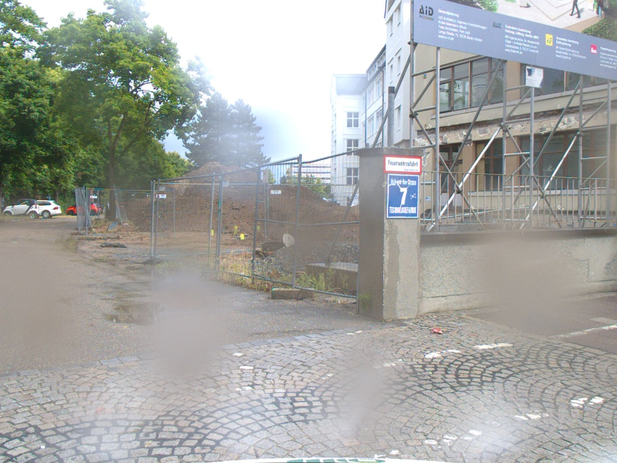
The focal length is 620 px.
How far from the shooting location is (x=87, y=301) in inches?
347

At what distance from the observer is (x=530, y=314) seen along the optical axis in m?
7.78

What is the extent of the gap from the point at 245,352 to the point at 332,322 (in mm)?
1590

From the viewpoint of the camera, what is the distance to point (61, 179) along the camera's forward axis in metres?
63.3

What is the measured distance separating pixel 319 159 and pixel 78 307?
3.75m

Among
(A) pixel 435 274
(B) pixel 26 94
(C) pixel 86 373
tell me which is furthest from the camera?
(B) pixel 26 94

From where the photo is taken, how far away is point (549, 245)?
8993mm

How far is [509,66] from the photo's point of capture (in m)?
10.0

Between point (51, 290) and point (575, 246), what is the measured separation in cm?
807

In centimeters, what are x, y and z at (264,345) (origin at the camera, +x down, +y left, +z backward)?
(107, 44, -612)

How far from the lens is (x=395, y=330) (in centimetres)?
708

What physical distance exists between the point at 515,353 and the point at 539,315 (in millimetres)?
2130

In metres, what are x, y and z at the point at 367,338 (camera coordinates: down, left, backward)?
(1.05, -0.60, -6.39)

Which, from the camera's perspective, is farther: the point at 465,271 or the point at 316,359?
the point at 465,271

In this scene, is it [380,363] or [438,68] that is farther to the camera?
[438,68]

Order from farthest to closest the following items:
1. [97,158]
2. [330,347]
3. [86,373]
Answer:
[97,158] > [330,347] > [86,373]

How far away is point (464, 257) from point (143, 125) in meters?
25.1

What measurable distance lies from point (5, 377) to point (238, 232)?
22929 millimetres

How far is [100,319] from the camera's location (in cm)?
750

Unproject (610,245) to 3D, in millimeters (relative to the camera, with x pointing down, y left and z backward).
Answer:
(209, -4732, -9803)

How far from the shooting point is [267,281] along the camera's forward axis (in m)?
10.2

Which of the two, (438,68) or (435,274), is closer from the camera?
(435,274)

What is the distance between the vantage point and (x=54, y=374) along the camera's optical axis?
16.6 feet
